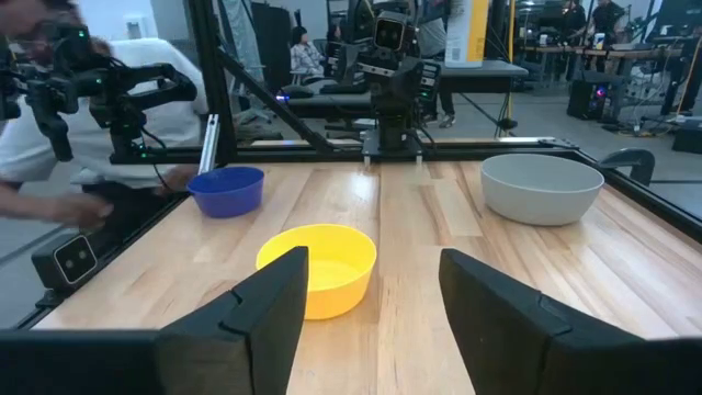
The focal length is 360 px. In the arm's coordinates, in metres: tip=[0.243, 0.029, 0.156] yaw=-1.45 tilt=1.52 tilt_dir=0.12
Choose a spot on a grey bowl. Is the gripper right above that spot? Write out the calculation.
Grey bowl: at (522, 195)
Spot straight below the gripper: below the picture
Offset right in the picture ≈ 0.211 m
Offset up in the picture ≈ 0.330 m
Picture right, in the arm's axes = (cos(yaw), sin(yaw)) = (cos(-1.45), sin(-1.45)) = (0.121, -0.993)
Picture up, in the arm's axes = (-sin(yaw), cos(yaw)) = (0.993, 0.121)
Move = offset right · picture right + offset up · picture up = 0.211 · (0.121, -0.993) + 0.330 · (0.993, 0.121) = (0.353, -0.170) m
Goal = tip + move = (0.243, 0.029) + (0.353, -0.170) = (0.596, -0.141) m
Length of the move = √(0.353² + (-0.170)²) = 0.392 m
Lined up (within 0.02 m)? 0.392 ≥ 0.02, so no
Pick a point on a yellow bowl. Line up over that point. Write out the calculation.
Yellow bowl: at (342, 248)
Spot straight below the gripper: below the picture
Offset right in the picture ≈ -0.022 m
Offset up in the picture ≈ 0.252 m
Picture right, in the arm's axes = (cos(yaw), sin(yaw)) = (cos(-1.45), sin(-1.45)) = (0.121, -0.993)
Picture up, in the arm's axes = (-sin(yaw), cos(yaw)) = (0.993, 0.121)
Move = offset right · picture right + offset up · picture up = -0.022 · (0.121, -0.993) + 0.252 · (0.993, 0.121) = (0.248, 0.052) m
Goal = tip + move = (0.243, 0.029) + (0.248, 0.052) = (0.491, 0.081) m
Length of the move = √(0.248² + 0.052²) = 0.253 m
Lined up already (within 0.02 m)? 0.253 ≥ 0.02, so no
